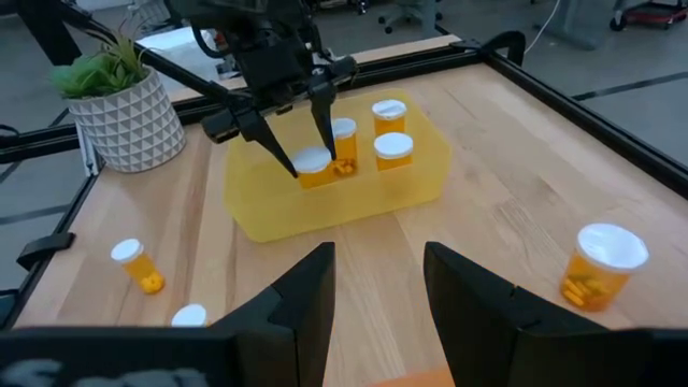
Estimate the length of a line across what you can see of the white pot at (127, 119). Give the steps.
Real span ≈ 11.9 cm
Opposite edges: (115, 93), (146, 169)
Apparent span = √((146 - 115)² + (169 - 93)²) = 82 px
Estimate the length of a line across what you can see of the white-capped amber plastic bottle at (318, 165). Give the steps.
Real span ≈ 4.0 cm
Opposite edges: (297, 172), (331, 161)
Apparent span = √((331 - 297)² + (172 - 161)²) = 36 px
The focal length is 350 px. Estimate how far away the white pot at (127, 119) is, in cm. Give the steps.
Depth = focal length · real span / apparent span = 350 · 11.9 / 82 = 50.8 cm
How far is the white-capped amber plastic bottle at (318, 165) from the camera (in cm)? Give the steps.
Depth = focal length · real span / apparent span = 350 · 4.0 / 36 = 38.9 cm
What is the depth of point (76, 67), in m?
0.47
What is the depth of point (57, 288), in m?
0.38
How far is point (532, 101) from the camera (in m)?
0.56
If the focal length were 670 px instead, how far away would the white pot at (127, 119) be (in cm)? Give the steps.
Depth = focal length · real span / apparent span = 670 · 11.9 / 82 = 97.2 cm
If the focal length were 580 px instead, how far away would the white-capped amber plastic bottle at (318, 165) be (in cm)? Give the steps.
Depth = focal length · real span / apparent span = 580 · 4.0 / 36 = 64.4 cm
